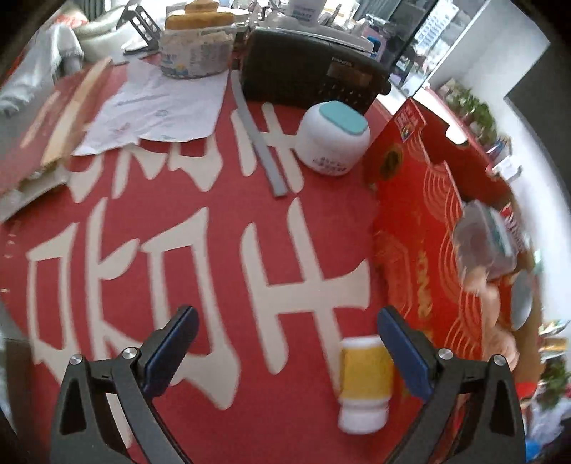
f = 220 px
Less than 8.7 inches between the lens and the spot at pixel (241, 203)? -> yes
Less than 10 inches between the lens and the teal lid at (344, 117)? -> yes
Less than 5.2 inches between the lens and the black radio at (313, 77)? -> no
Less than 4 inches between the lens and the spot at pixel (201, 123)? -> no
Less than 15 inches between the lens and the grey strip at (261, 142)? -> yes
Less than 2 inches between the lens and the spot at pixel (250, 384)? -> no
